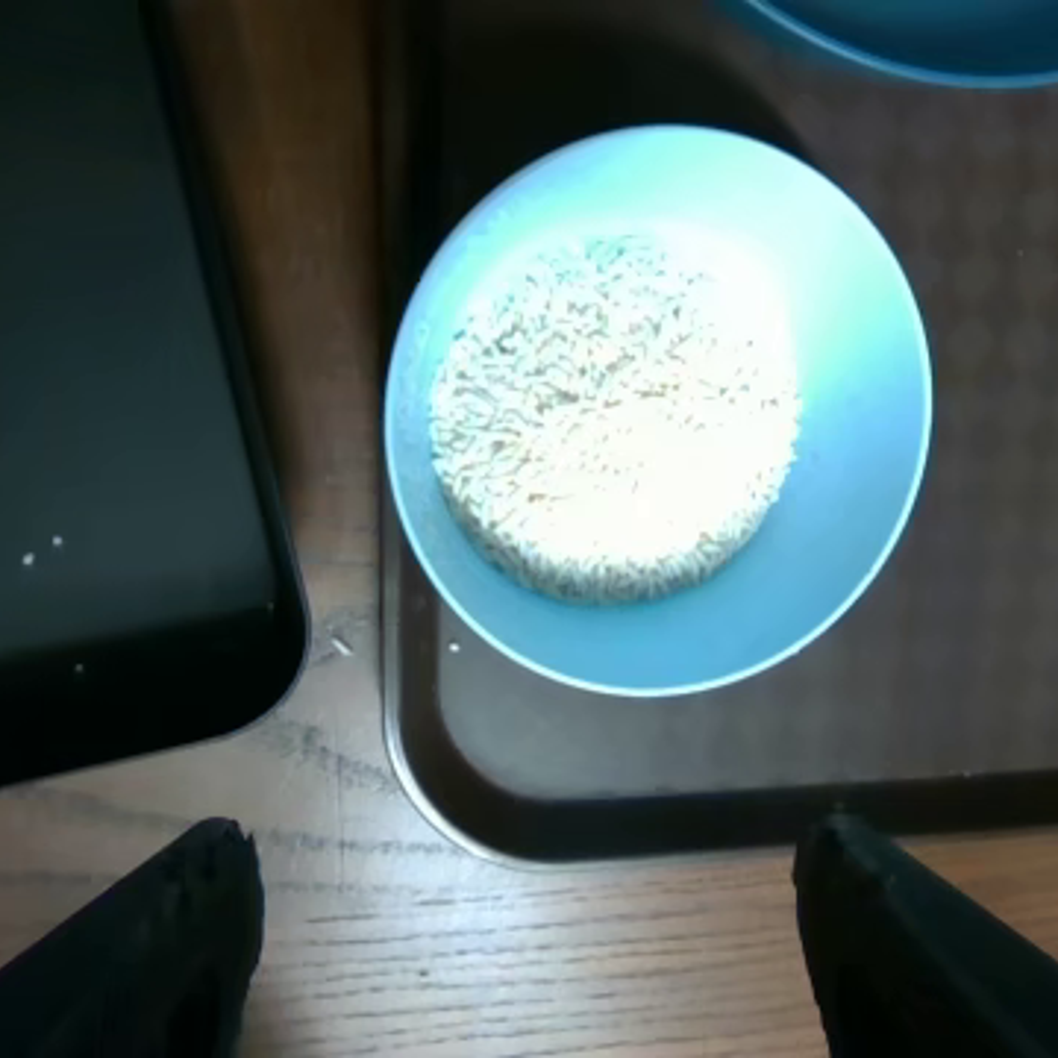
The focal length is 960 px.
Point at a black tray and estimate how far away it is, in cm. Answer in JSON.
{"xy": [1033, 689], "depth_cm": 28.8}
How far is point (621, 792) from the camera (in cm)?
27.2
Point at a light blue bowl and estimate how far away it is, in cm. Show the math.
Position in the image: (680, 180)
Opposite edges: (658, 127), (658, 695)
Span in pixels = 695 - 127 = 568 px
Actual span ≈ 12.2 cm
Depth = focal length × actual span / span in pixels = 960 × 12.2 / 568 = 20.6 cm
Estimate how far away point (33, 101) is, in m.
0.213
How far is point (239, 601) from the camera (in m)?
0.242
